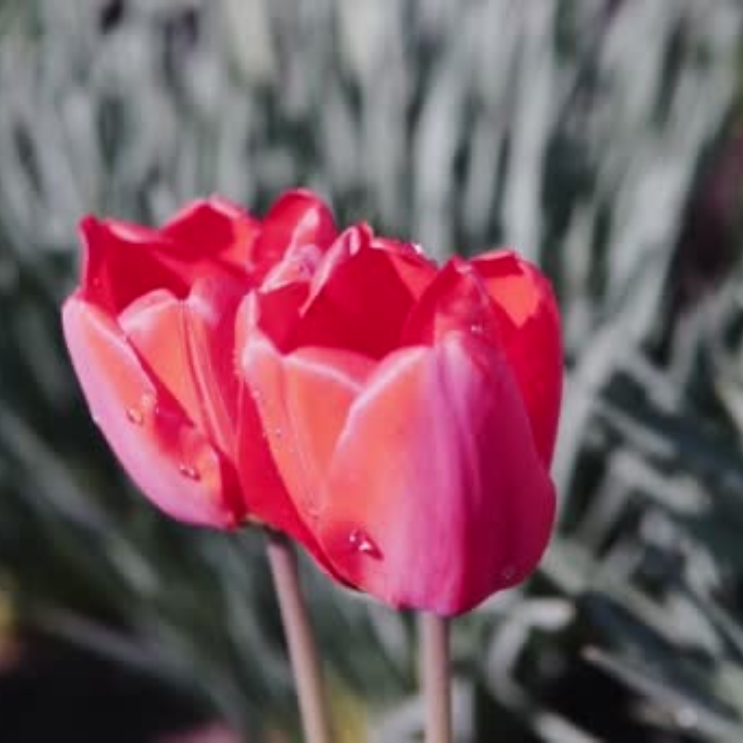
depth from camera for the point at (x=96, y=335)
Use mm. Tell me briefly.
It's 436mm away.

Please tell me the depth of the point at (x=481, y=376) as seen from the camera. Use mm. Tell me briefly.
It's 402mm away.

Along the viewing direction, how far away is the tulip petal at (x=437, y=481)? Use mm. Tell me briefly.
Roughly 412mm.

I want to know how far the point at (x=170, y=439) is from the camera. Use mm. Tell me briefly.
Roughly 437mm.

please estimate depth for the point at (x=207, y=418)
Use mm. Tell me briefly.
The point at (x=207, y=418) sits about 437mm away.

